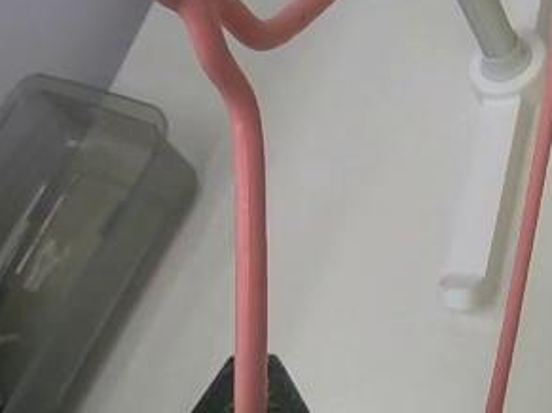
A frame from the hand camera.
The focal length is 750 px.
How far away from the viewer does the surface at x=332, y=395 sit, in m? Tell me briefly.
From the viewpoint of this photo, the surface at x=332, y=395 is 0.521 meters away.
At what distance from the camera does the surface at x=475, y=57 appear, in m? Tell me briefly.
The z-distance from the camera to the surface at x=475, y=57 is 0.552 meters.
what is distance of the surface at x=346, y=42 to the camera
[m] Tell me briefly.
In this image, the depth of the surface at x=346, y=42 is roughly 0.687 meters.
